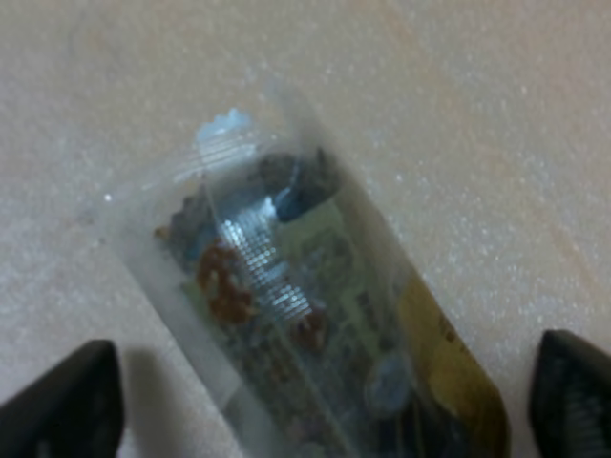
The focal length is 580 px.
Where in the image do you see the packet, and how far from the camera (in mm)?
(297, 316), 97 mm

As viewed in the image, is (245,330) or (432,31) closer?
(245,330)

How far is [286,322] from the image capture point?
9.7cm

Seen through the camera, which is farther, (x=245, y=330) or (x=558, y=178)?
(x=558, y=178)

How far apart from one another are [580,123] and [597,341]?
2.04 inches

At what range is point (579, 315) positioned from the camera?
139 millimetres

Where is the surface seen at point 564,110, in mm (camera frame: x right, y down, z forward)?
(56, -26, 129)

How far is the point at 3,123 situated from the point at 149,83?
0.031 metres

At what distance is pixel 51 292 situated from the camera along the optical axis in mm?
130

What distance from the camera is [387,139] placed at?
0.419 feet

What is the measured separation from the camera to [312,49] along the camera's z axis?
0.403 feet

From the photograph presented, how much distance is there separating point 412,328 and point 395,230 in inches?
1.15

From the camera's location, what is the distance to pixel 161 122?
12.4 cm

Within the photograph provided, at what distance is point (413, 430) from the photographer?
10.4cm

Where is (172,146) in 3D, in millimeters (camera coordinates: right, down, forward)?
(-29, -18, 125)

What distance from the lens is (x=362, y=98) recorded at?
0.126m

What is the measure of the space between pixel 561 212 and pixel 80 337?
4.44 inches
